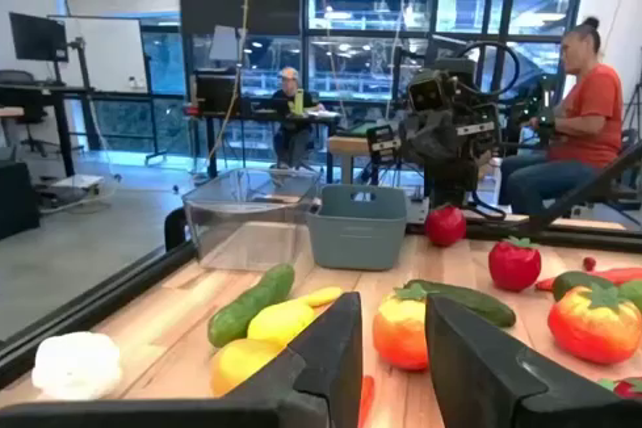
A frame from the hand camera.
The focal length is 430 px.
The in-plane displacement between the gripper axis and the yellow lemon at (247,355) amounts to 91 millimetres to the left and 134 millimetres down.
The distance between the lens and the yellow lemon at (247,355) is 318 millimetres.
